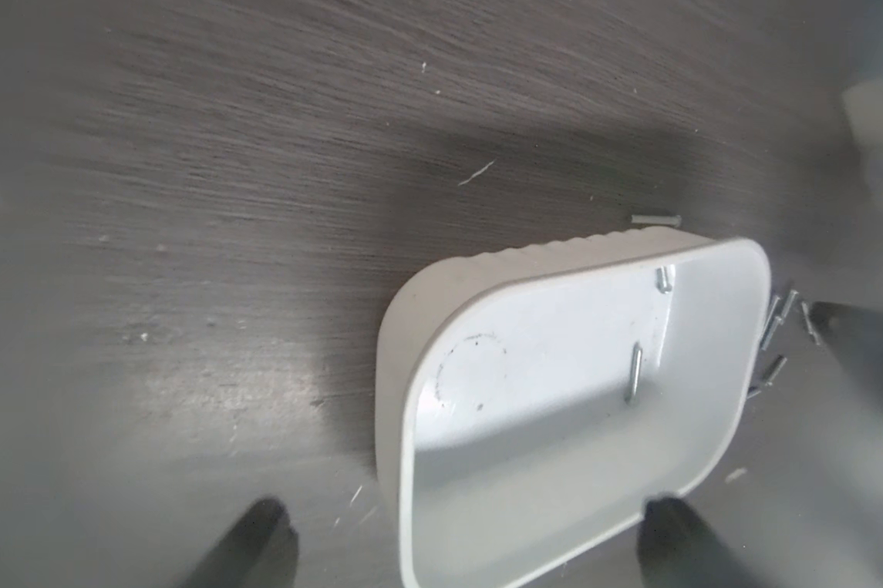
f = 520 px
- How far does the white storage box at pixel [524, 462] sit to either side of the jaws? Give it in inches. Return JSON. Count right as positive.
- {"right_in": 1.8}
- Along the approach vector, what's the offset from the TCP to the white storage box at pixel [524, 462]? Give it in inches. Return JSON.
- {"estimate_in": 6.6}
